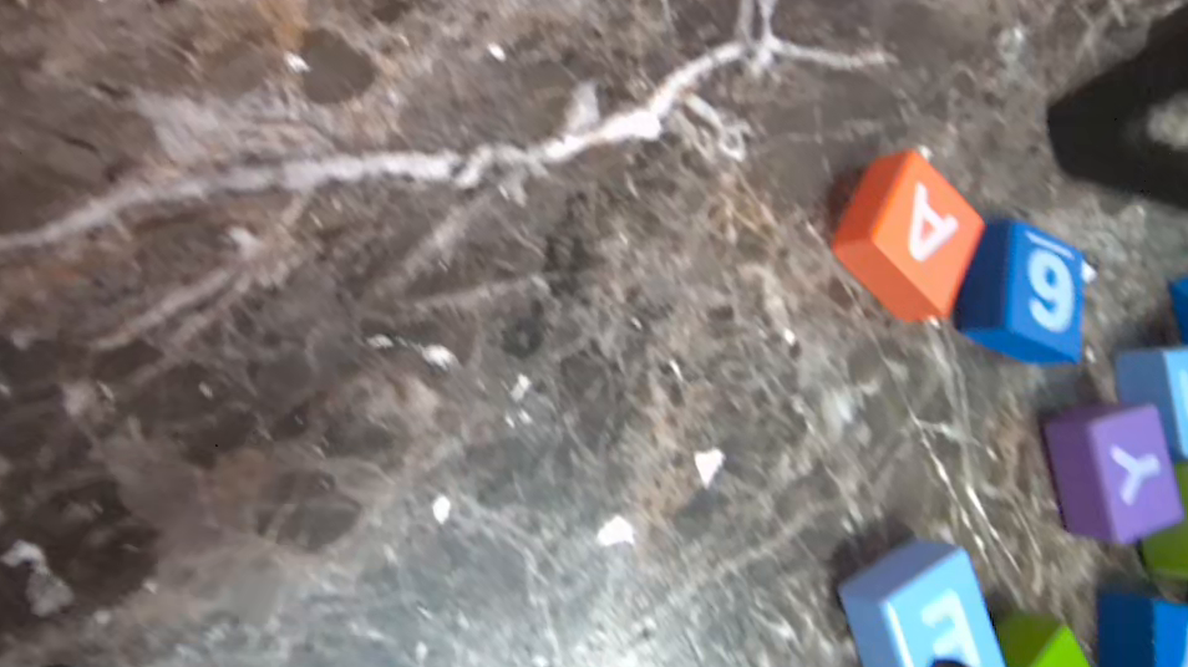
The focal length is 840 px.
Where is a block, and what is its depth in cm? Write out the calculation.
Pixel: (910, 227)
Edge pixels: (865, 284), (957, 194)
Size in the image = sqrt((957 - 865)**2 + (284 - 194)**2) = 129 px
Real size ~ 3.3 cm
Depth = focal length * real size / size in the image = 840 * 3.3 / 129 = 21.5 cm
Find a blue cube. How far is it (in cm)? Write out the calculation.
Pixel: (919, 620)
Edge pixels: (858, 652), (985, 609)
Size in the image = sqrt((985 - 858)**2 + (652 - 609)**2) = 134 px
Real size ~ 3.2 cm
Depth = focal length * real size / size in the image = 840 * 3.2 / 134 = 20.1 cm
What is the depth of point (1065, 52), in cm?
27.0
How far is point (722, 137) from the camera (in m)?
0.213
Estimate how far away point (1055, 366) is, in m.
0.243
